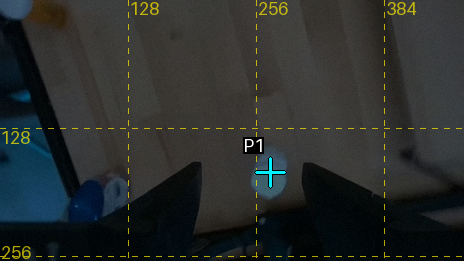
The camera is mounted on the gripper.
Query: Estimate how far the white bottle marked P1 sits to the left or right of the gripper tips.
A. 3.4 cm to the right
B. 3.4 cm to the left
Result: A
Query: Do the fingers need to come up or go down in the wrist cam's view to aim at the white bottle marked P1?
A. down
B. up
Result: A
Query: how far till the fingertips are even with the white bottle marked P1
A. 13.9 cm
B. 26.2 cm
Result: A
